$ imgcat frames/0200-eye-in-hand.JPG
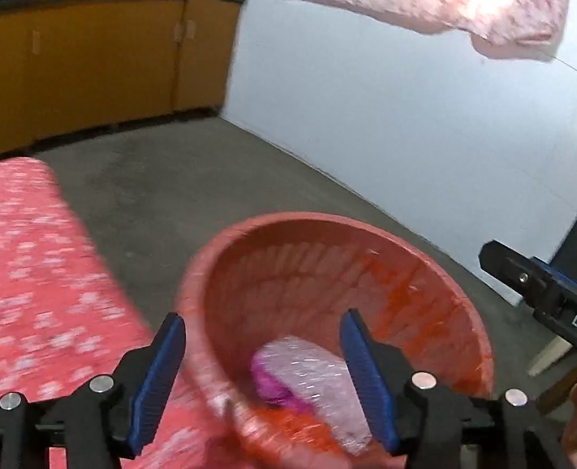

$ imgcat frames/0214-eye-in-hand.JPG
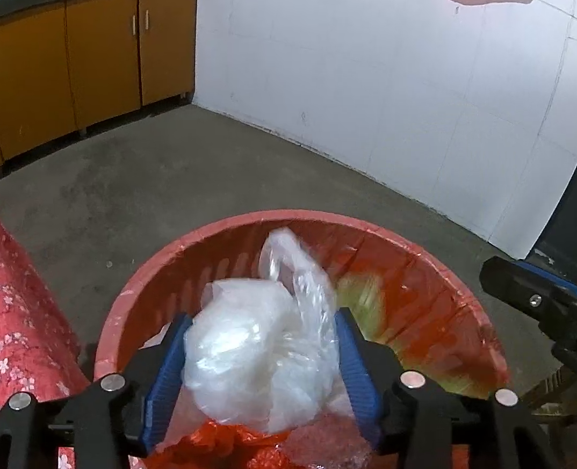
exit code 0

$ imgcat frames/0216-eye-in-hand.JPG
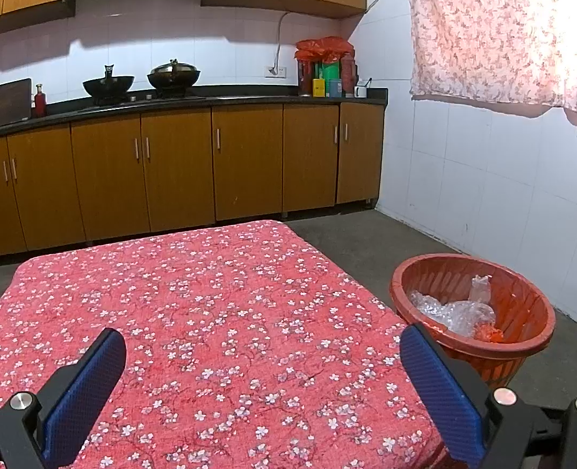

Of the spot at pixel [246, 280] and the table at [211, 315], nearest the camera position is the table at [211, 315].
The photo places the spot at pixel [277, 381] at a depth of 11.5 in.
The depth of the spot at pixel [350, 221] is 82.4 in.
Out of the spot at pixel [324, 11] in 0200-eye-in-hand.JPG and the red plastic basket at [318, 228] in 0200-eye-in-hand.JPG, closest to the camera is the red plastic basket at [318, 228] in 0200-eye-in-hand.JPG.
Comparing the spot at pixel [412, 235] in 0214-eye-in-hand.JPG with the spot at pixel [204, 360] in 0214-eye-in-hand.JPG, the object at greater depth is the spot at pixel [412, 235] in 0214-eye-in-hand.JPG.
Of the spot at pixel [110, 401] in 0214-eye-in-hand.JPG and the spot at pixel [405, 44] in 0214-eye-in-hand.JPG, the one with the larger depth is the spot at pixel [405, 44] in 0214-eye-in-hand.JPG.
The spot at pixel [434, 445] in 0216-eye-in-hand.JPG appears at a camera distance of 8.8 in.
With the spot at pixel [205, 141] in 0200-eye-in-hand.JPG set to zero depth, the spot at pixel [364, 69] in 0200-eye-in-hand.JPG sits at -14.6 in.
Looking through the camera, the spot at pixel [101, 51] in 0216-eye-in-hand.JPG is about 64.9 in away.
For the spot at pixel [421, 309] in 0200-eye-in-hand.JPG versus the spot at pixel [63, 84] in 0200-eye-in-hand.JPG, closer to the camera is the spot at pixel [421, 309] in 0200-eye-in-hand.JPG.
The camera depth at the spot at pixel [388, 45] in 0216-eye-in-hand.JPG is 73.3 in.
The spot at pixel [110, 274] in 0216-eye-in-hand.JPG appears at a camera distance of 18.1 in.
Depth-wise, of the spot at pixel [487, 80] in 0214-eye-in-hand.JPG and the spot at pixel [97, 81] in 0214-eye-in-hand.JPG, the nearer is the spot at pixel [487, 80] in 0214-eye-in-hand.JPG.
